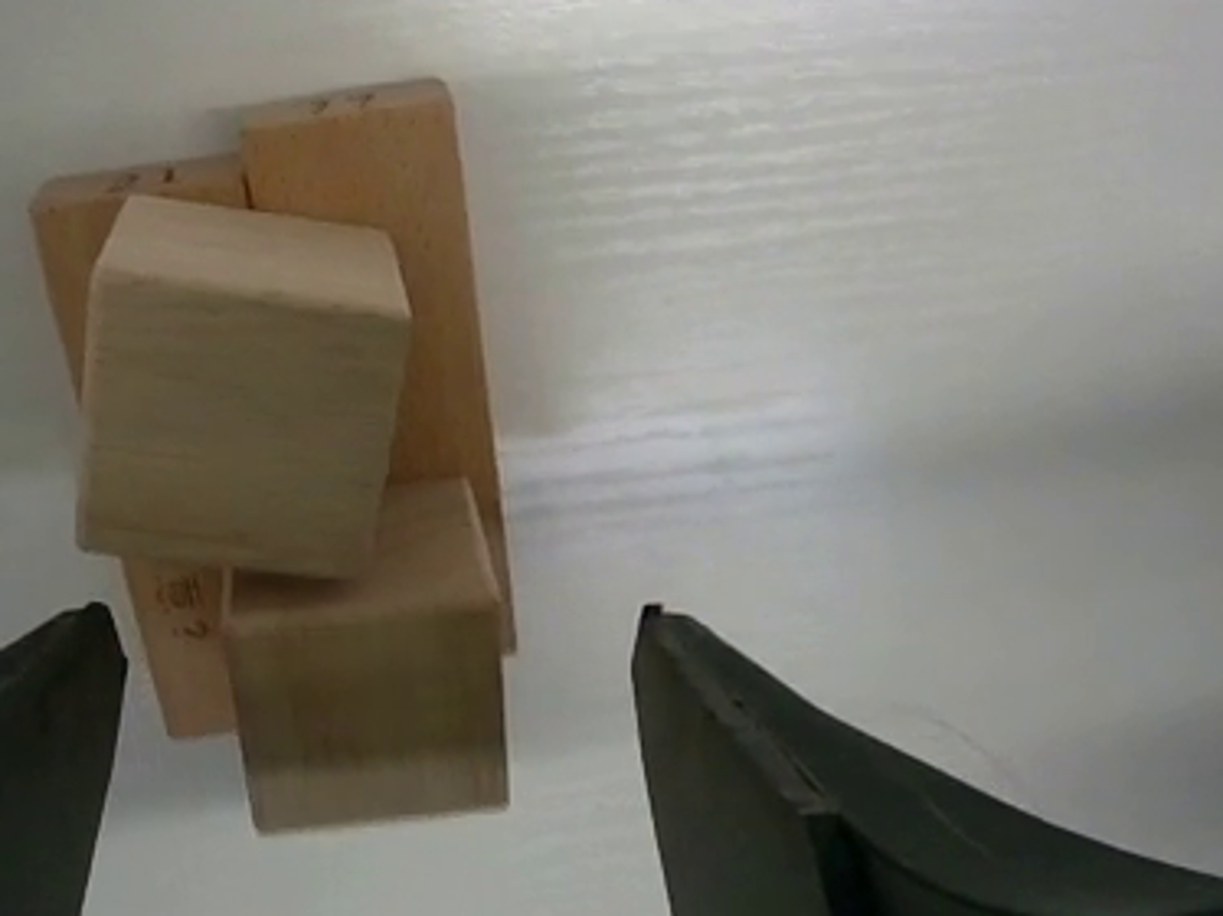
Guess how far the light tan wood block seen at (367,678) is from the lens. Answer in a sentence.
The distance between the lens and the light tan wood block seen at (367,678) is 13.6 centimetres.
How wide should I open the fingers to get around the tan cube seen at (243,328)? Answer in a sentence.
Measured across, the tan cube seen at (243,328) comes to 3.0 centimetres.
